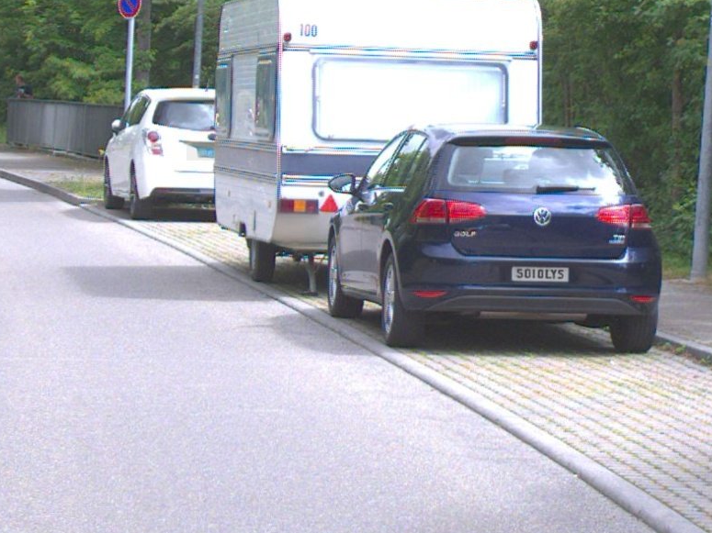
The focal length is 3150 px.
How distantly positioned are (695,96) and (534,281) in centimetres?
1449

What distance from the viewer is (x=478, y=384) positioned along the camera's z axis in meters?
17.7

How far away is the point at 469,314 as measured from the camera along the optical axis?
19.9m

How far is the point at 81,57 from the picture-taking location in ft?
228

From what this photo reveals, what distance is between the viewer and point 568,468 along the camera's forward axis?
46.4 feet

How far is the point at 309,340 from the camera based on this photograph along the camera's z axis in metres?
21.4

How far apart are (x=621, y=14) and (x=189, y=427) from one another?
1882 centimetres

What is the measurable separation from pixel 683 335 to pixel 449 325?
7.05 feet

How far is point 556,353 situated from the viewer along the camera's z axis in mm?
20467

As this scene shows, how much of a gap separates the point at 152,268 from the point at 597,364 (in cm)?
1046

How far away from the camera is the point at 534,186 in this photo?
1980 cm

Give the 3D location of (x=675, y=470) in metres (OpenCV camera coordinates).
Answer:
(1.40, 0.89, 13.90)

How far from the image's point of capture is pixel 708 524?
39.2 feet

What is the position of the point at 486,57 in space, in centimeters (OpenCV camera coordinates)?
(104, -166, 2511)

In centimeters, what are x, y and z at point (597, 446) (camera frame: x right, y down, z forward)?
(113, 83, 1471)

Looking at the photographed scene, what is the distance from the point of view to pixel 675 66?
33299 mm

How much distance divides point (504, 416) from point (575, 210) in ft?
12.4

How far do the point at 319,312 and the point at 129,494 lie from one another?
11118 mm
